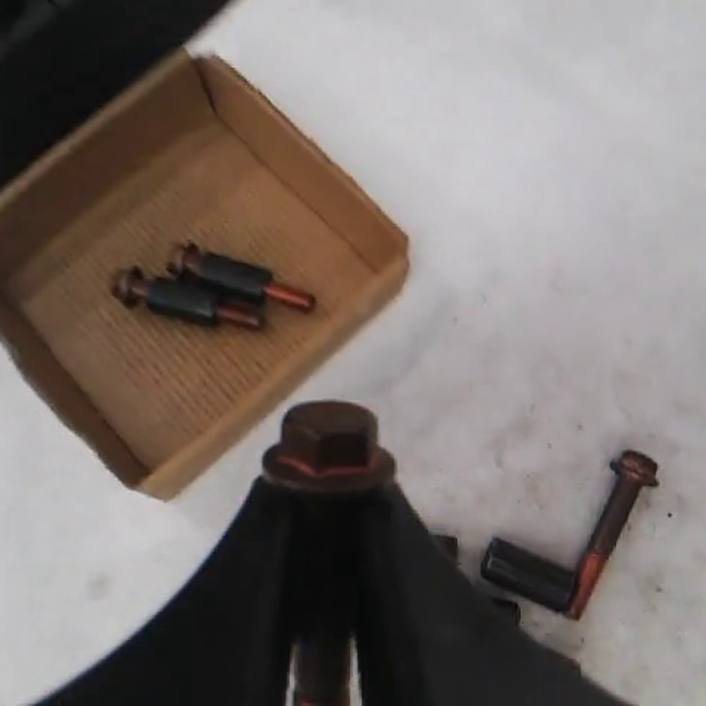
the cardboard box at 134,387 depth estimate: 35.0 cm
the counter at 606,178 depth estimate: 36.7 cm
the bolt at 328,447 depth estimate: 10.1 cm
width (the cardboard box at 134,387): 16.6 cm
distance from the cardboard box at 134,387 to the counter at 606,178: 25.6 cm
